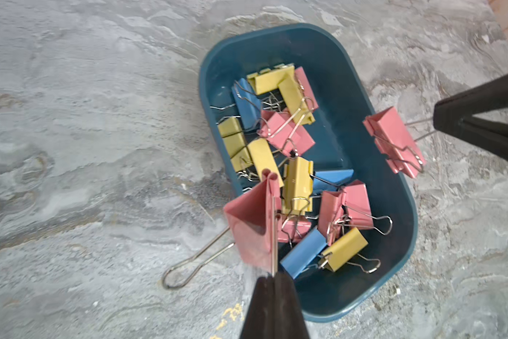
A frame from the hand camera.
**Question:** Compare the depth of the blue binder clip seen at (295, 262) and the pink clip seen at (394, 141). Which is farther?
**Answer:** The blue binder clip is further away.

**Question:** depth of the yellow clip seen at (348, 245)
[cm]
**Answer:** The yellow clip seen at (348, 245) sits about 25.6cm away.

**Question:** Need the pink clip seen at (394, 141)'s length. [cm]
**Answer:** Roughly 6.0cm at its longest.

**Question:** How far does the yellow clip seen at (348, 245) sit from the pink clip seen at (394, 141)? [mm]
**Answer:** Approximately 115mm.

